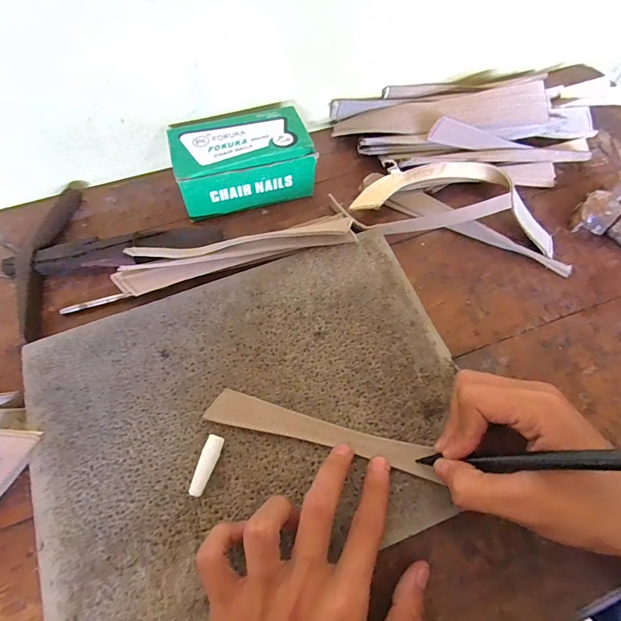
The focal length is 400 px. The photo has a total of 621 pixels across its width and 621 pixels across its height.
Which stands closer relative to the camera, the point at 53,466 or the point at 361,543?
the point at 361,543

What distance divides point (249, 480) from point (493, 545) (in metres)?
0.161

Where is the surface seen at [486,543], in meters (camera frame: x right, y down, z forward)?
(0.113, 0.149, 0.257)

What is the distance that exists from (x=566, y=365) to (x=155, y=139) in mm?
413

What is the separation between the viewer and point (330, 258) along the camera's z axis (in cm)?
33.6

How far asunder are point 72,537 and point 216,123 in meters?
0.333

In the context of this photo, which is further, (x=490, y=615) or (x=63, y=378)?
(x=63, y=378)

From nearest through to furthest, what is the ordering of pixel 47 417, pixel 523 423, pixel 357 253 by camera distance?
1. pixel 523 423
2. pixel 47 417
3. pixel 357 253

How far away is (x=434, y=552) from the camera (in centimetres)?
25.5

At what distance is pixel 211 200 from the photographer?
1.152 ft

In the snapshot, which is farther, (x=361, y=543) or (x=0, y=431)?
(x=0, y=431)

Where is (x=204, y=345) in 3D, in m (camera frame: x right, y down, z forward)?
(-0.079, 0.026, 0.298)

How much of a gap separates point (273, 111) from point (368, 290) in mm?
190

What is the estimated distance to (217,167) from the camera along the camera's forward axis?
33.7 cm

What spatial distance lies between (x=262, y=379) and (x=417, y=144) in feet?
0.884

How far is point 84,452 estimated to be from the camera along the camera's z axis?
262mm

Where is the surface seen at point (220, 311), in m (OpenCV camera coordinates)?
(-0.070, 0.001, 0.311)

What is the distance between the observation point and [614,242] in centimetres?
36.5

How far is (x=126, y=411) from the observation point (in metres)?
0.274

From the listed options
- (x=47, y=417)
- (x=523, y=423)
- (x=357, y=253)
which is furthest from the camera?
(x=357, y=253)

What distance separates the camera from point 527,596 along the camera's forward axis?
0.244 meters

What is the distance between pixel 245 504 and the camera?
0.250 m

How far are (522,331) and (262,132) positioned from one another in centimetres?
27.8
